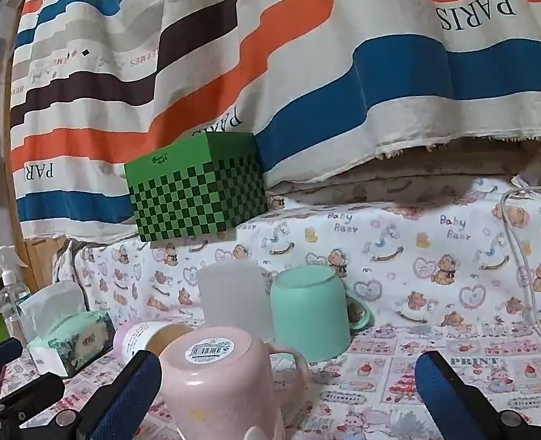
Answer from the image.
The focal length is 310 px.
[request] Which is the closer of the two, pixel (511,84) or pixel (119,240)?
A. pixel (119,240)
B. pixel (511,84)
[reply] B
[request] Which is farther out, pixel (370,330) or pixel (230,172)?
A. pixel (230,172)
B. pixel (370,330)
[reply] A
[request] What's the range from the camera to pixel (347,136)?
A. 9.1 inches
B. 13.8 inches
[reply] B
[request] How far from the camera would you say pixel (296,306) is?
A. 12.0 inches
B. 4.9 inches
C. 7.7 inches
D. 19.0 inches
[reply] A
